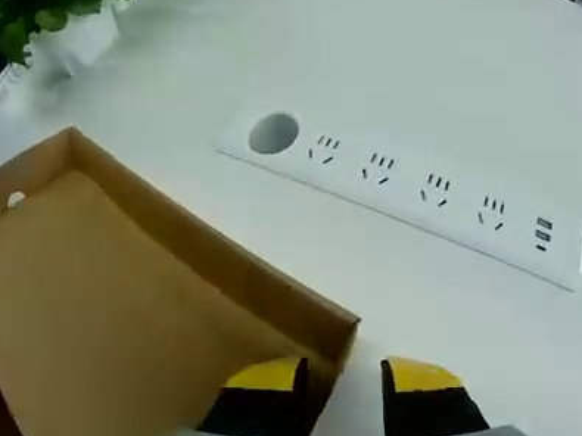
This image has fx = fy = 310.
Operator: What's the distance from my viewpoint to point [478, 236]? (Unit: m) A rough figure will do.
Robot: around 0.17 metres
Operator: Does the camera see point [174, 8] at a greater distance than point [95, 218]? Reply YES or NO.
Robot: YES
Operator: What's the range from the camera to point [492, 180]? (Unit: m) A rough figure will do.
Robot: around 0.18 metres
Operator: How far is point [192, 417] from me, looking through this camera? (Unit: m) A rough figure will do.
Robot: around 0.14 metres
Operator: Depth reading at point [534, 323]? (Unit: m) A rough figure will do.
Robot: around 0.14 metres
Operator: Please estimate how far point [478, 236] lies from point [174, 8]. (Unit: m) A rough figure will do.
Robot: around 0.57 metres
